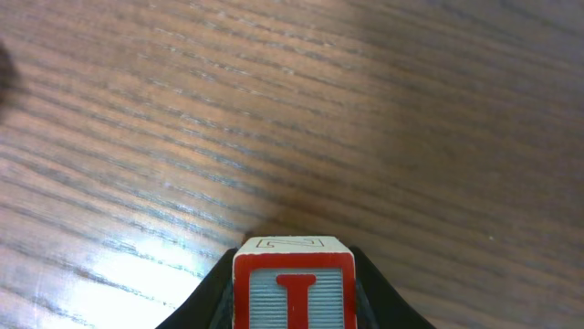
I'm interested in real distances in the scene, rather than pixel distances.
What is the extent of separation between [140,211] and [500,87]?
14.0 cm

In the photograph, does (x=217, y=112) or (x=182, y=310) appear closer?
(x=182, y=310)

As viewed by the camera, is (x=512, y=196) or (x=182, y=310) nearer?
(x=182, y=310)

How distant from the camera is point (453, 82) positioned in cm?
11.0

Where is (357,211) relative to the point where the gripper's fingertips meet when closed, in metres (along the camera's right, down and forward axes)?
(0.024, -0.018, 0.010)

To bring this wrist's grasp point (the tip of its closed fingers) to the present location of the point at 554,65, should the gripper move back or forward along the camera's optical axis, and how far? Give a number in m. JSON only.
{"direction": "forward", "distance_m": 0.018}

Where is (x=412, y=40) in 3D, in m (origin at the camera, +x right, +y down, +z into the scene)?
(0.047, -0.046, 0.111)

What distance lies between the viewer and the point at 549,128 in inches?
4.35

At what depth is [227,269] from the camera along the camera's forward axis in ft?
0.257

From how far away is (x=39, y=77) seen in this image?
0.104 meters

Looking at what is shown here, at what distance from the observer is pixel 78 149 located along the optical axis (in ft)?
0.337

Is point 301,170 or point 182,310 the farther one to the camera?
point 301,170

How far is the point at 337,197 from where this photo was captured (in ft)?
0.346

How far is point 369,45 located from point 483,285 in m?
0.096

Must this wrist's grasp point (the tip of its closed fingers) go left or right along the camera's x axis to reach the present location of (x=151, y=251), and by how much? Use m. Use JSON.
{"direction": "left", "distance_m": 0.047}

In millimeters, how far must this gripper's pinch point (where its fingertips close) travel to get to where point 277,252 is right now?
26

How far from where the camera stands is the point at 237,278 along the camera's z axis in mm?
71

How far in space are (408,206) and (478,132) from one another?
0.039 meters

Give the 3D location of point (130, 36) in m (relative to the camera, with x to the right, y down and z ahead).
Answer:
(-0.057, -0.046, 0.106)

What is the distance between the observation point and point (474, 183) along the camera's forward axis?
0.108m

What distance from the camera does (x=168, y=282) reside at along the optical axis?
10.1cm

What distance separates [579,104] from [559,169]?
0.026 meters

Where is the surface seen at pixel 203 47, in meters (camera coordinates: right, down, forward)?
(-0.031, -0.042, 0.107)

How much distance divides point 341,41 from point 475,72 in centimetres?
5.2
